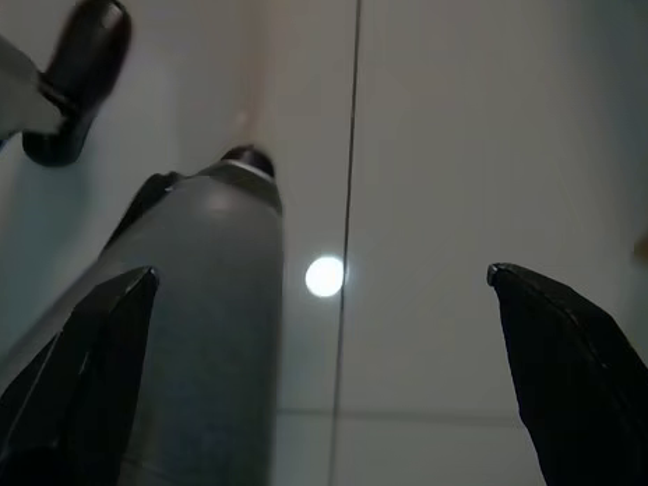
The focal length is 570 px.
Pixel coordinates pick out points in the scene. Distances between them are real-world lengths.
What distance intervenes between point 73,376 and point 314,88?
1.846 feet

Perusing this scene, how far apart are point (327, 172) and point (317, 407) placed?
0.295 m

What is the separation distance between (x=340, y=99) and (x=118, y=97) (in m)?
0.247

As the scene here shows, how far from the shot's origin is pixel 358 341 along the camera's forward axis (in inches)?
27.23

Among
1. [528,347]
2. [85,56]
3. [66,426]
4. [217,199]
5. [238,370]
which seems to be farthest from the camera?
[85,56]

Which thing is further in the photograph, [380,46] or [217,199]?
[380,46]

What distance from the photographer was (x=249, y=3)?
58.1 centimetres

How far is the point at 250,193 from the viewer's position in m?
0.309

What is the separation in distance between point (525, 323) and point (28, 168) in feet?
2.105

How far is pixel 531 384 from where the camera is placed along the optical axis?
0.103 meters

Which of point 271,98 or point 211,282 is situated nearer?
point 211,282

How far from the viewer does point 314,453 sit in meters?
0.739

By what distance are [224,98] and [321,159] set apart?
127 mm

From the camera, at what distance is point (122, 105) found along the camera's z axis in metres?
0.607

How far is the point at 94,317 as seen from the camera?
8.8 cm

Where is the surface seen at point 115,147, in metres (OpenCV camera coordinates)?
(-0.235, -0.107, 0.615)

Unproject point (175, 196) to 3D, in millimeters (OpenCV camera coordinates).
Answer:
(-72, -23, 268)

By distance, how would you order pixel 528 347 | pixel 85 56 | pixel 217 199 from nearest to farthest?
pixel 528 347
pixel 217 199
pixel 85 56

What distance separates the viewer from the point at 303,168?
2.062ft

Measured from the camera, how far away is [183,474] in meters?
0.112

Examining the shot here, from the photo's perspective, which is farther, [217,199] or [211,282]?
[217,199]

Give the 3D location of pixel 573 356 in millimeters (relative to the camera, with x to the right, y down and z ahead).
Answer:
(37, 17, 89)

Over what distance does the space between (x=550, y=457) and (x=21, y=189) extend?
2.141ft
